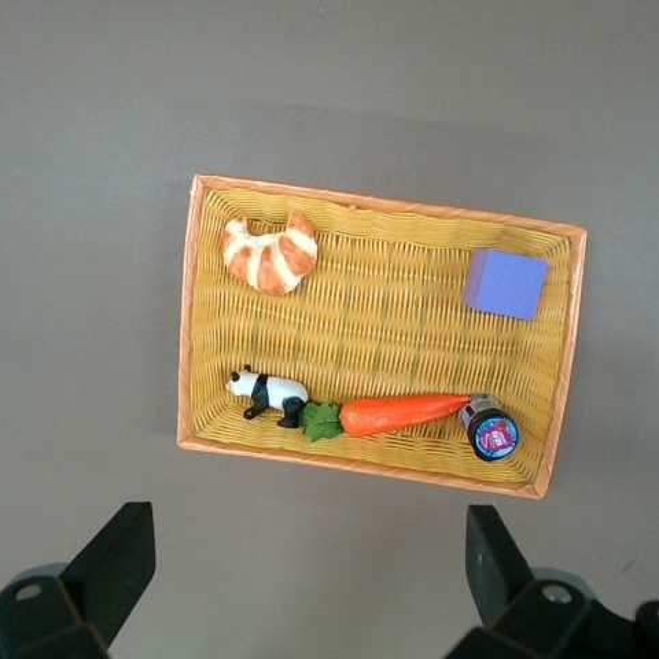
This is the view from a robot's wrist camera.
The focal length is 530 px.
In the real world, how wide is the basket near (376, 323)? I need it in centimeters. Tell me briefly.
The basket near (376, 323) has a width of 27.6 centimeters.

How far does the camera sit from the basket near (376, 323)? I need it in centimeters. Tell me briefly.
From the viewpoint of this photo, the basket near (376, 323) is 59.4 centimeters away.

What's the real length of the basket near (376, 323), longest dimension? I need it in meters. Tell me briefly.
The overall length of the basket near (376, 323) works out to 0.395 meters.

